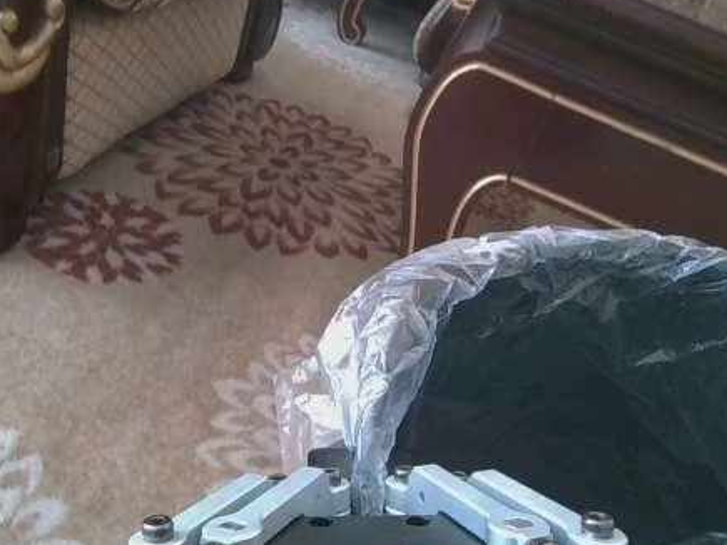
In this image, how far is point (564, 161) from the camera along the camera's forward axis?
68.5 centimetres

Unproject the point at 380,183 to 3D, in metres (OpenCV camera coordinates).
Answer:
(0.032, -0.176, 1.323)

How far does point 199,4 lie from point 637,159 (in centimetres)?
75.4

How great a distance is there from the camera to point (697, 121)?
2.074 ft

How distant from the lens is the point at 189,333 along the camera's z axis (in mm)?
811

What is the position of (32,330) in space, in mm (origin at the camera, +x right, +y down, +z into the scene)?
(-377, 65, 723)

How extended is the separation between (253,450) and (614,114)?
49.9cm

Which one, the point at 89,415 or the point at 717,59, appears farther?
the point at 89,415

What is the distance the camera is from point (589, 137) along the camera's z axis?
667 mm

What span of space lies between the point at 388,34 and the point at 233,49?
39.40 inches

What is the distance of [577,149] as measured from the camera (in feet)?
2.217

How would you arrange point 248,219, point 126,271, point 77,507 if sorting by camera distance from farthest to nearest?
1. point 248,219
2. point 126,271
3. point 77,507

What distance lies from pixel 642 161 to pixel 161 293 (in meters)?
0.582

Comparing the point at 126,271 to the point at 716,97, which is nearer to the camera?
the point at 716,97

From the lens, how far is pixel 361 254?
3.586 ft

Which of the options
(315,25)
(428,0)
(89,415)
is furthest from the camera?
(428,0)

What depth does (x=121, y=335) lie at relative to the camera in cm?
76.8

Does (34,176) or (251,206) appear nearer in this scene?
(34,176)

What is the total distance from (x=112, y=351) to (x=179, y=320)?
10.3 centimetres

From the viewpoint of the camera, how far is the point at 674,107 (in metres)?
0.631

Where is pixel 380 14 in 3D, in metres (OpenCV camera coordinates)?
(0.055, -0.901, 2.359)

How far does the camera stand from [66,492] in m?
0.586

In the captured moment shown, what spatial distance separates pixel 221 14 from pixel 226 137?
0.218 meters
